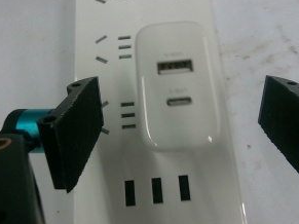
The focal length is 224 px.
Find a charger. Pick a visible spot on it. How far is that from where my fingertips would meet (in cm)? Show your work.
Where the fingertips would meet: at (180, 115), depth: about 11.2 cm
Charger: at (179, 87), depth: about 12.8 cm
Ahead = object depth - fingertip depth = 12.8 - 11.2 = 1.6 cm
Right of the fingertips: about 0.0 cm
Down from the fingertips: about -1.5 cm
Total distance = sqrt(ahead^2 + right^2 + down^2) = sqrt(1.6^2 + 0.0^2 + (-1.5)^2) = 2.2 cm
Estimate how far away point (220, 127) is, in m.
0.121
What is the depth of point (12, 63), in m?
0.167
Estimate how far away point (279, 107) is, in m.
0.090
